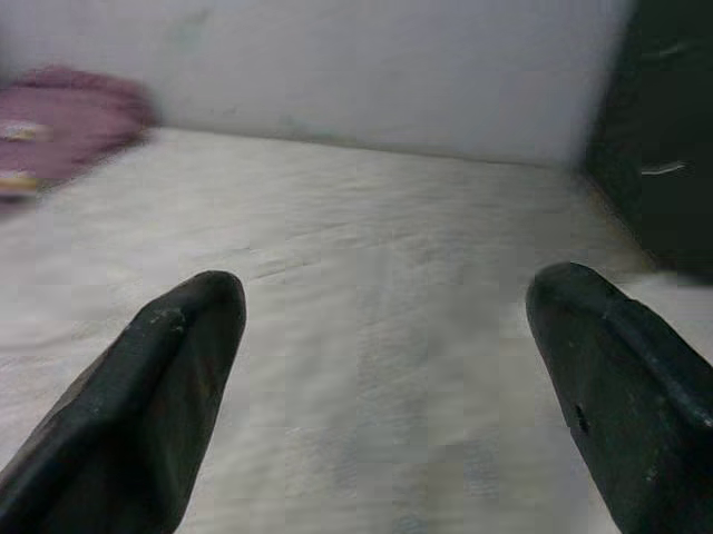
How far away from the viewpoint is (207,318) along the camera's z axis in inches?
3.13

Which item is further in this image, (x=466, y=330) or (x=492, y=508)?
(x=466, y=330)

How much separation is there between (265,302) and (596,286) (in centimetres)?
63.3

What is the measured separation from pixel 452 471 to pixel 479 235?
0.52 metres

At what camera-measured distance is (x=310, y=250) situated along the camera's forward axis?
81.6cm

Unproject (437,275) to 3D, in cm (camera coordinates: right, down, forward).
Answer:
(13.2, 1.5, 77.5)

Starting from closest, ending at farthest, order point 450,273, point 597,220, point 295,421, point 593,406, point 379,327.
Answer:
point 593,406, point 295,421, point 379,327, point 450,273, point 597,220

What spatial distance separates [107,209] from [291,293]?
470 mm

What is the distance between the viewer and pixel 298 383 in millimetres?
558

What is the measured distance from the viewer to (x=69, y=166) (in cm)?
102.5

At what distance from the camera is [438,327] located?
661mm

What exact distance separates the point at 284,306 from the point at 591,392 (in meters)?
0.62

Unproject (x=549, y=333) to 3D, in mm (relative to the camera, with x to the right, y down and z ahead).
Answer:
(39, 14, 94)

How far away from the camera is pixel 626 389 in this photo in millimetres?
68

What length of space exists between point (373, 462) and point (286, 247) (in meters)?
0.44

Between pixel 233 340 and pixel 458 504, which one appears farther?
pixel 458 504

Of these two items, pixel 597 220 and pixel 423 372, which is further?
pixel 597 220

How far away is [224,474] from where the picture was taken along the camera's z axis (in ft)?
1.49

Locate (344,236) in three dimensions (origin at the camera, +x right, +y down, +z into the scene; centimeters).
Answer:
(-2.9, -5.8, 86.3)

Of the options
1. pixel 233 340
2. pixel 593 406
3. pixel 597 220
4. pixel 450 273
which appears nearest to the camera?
pixel 593 406

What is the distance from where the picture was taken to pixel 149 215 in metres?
0.90

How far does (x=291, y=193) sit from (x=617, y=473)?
979 millimetres

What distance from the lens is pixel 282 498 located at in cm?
43.8
